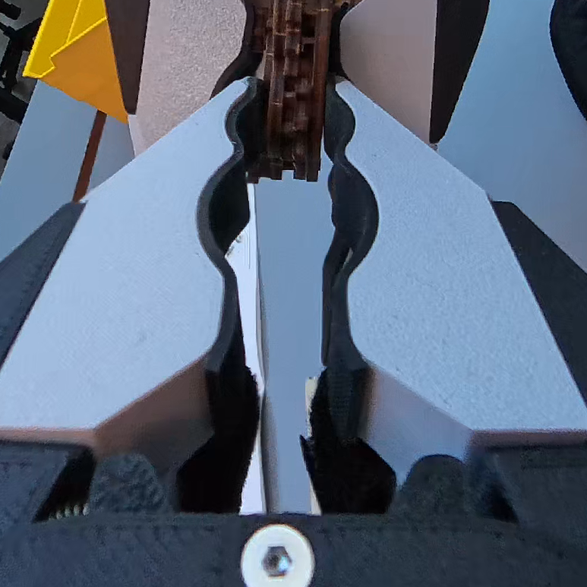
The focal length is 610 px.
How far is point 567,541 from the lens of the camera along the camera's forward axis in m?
0.06

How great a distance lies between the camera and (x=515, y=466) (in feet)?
0.22

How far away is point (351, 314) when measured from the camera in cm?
8.0

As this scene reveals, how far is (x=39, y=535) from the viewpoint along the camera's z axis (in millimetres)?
59

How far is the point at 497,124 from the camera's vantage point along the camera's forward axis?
0.31 m
